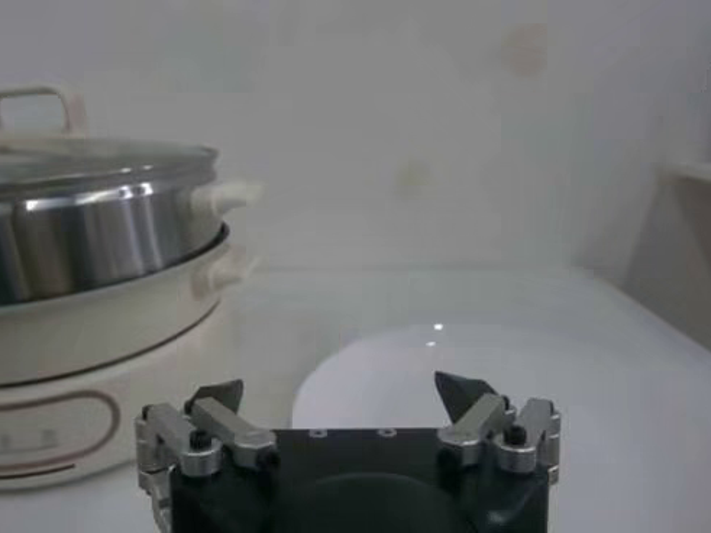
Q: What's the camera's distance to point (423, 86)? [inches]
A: about 28.0 inches
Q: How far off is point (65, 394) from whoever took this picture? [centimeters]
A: about 31.6 centimeters
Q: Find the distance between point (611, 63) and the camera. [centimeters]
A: about 71.5 centimeters
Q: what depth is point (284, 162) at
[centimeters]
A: about 73.5 centimeters
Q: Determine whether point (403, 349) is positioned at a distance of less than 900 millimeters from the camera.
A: yes
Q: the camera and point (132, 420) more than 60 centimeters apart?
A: no
